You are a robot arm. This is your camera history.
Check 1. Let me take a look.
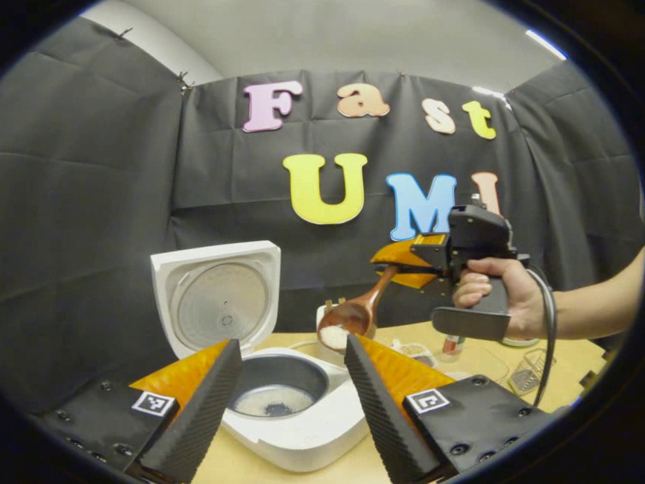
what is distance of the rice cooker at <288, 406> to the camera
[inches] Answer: 16.5 in.
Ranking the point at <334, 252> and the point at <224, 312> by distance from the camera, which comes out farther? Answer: The point at <334, 252>.
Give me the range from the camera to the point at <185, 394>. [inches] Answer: 2.8 in.
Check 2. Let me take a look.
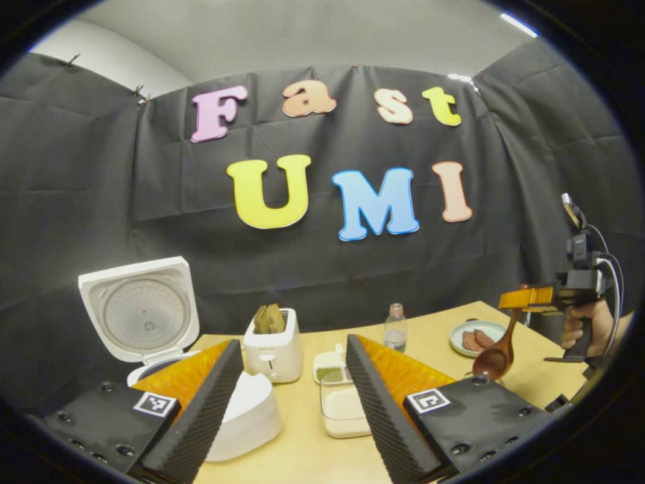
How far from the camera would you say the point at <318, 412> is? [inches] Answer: 17.1 in.
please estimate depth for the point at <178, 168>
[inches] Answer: 34.5 in.
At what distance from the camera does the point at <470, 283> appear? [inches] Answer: 40.7 in.
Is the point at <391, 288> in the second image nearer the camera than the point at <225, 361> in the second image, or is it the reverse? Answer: The point at <225, 361> in the second image.
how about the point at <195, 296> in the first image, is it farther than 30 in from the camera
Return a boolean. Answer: False
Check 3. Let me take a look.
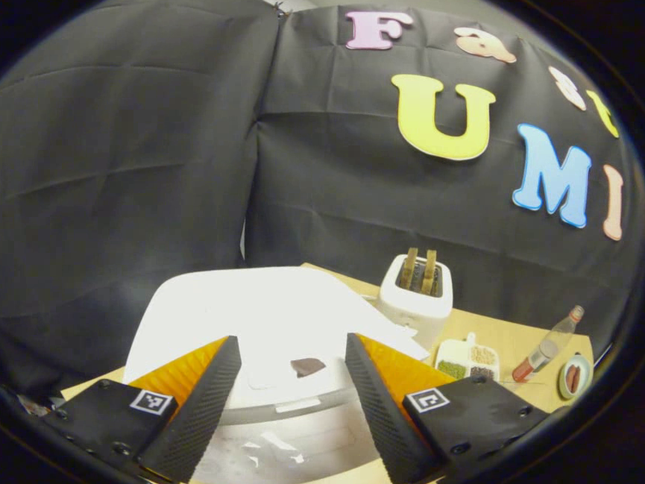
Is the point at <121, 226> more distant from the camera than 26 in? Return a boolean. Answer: False
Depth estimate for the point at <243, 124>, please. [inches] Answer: 23.8 in.
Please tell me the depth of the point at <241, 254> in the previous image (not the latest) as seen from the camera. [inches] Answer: 37.2 in.
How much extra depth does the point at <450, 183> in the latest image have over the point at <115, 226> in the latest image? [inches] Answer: 5.6 in.
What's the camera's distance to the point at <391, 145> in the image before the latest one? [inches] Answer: 38.3 in.
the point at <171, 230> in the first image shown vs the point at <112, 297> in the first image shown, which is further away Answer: The point at <171, 230> in the first image shown.
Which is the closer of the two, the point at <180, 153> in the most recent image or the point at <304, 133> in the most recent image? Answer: The point at <180, 153> in the most recent image.
